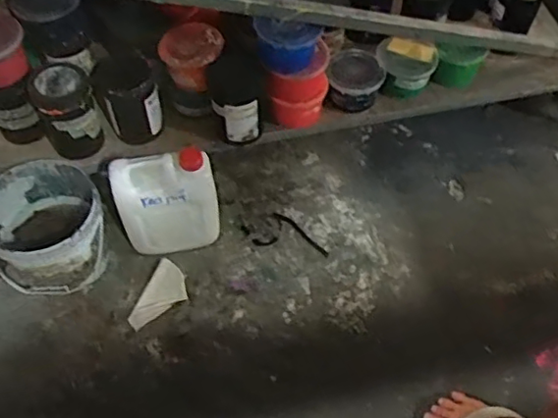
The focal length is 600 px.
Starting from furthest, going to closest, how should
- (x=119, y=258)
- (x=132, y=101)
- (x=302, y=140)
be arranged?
1. (x=302, y=140)
2. (x=119, y=258)
3. (x=132, y=101)

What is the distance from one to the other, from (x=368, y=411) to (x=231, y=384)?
0.262m

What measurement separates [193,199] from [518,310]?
69.1cm

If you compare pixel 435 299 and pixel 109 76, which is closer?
pixel 435 299

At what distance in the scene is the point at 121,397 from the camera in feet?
3.668

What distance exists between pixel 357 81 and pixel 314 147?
21.7 cm

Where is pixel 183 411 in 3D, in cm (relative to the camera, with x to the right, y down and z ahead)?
(-17.8, 37.7, 112.0)

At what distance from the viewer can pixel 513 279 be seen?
126.0 centimetres

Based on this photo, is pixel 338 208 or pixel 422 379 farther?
pixel 338 208

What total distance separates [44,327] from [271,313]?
448 millimetres

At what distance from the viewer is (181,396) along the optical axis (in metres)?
1.130

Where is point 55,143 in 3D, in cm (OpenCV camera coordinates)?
(-43.1, -12.6, 116.2)

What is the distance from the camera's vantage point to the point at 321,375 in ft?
3.795

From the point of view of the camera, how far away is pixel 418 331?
1.209 metres

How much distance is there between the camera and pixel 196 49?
116.9cm

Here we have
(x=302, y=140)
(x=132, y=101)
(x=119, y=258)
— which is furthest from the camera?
(x=302, y=140)

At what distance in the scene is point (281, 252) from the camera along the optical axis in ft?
4.226

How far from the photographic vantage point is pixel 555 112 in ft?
4.902

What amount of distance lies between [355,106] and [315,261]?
33.9cm

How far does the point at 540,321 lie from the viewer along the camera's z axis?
3.966 feet

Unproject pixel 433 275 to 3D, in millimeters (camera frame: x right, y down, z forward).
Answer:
(326, 139, 1269)

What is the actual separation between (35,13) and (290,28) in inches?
18.05
